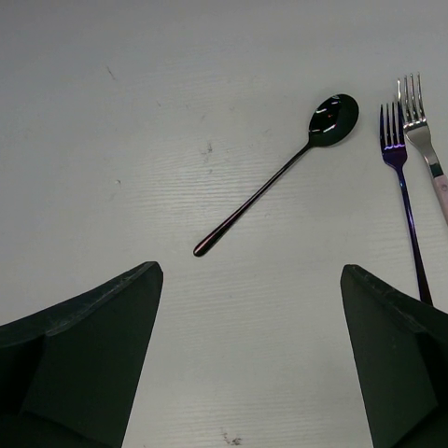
Input: Which horizontal direction in the camera image points from the dark blue fork at column 403, row 201 toward the black spoon at column 287, row 168: right or left?
Output: left
Input: To keep a tool well away from the pink-handled silver fork at column 445, row 201, on which side of the black spoon at column 287, row 168 should it wait, left or right in the image?
Output: left
Input: If the image were flipped top to bottom before planning, on which side, right or left, would the dark blue fork at column 403, row 201 appear?
Output: right
